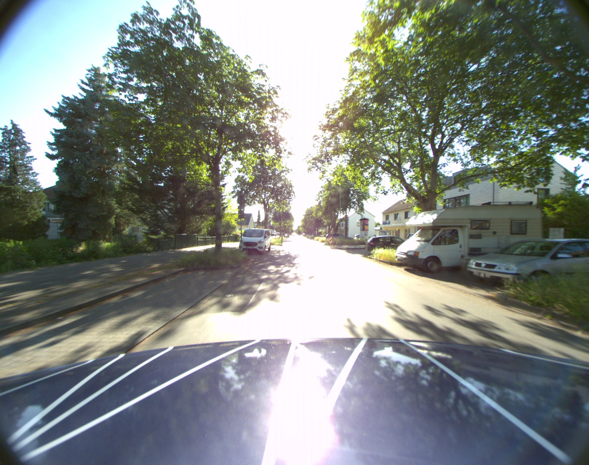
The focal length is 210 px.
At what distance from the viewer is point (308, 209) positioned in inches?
2654

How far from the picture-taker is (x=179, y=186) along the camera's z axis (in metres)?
16.3

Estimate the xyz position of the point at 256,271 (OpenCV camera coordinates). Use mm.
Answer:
(-1744, 1667, 9306)

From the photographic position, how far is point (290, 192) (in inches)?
1043

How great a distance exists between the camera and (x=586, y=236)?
16738 millimetres

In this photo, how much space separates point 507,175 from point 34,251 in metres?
21.4

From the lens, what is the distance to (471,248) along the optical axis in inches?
322

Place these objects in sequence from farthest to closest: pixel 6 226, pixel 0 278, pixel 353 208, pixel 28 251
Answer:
pixel 353 208 > pixel 6 226 > pixel 28 251 > pixel 0 278

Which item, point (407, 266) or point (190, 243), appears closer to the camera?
point (407, 266)

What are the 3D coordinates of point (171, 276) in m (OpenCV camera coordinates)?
(-4.38, 1.46, 7.31)

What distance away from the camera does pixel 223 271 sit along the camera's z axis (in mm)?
8913

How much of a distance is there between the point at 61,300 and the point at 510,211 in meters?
14.3

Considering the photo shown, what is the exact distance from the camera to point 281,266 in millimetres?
10442

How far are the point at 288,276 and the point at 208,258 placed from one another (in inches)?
154

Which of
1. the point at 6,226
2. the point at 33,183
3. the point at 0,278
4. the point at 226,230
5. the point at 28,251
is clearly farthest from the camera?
the point at 226,230

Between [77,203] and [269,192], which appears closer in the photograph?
[77,203]

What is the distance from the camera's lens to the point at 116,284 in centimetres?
605

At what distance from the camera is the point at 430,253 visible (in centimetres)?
840

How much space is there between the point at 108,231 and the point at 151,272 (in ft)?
46.3

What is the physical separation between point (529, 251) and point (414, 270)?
3811 mm

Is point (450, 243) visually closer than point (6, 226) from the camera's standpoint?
Yes

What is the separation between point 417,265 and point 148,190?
16763 millimetres

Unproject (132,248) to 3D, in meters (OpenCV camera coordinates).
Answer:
(-10.33, 0.84, 13.07)
